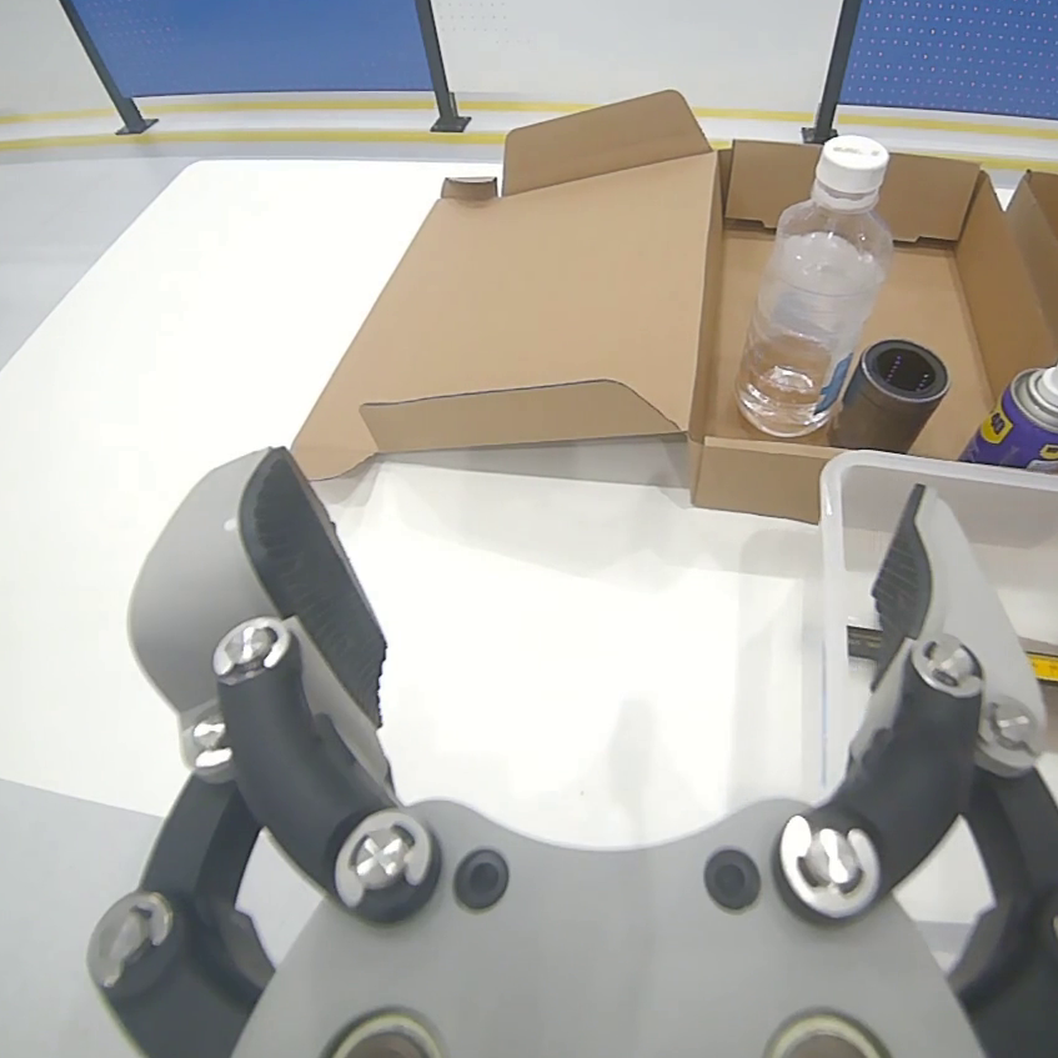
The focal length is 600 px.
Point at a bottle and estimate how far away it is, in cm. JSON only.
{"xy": [832, 245], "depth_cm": 29.0}
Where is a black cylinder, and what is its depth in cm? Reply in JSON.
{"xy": [898, 382], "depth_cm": 35.8}
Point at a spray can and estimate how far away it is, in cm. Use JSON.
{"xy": [1048, 410], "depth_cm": 28.6}
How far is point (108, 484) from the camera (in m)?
0.395
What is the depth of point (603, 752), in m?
0.291
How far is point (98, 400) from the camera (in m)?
0.441
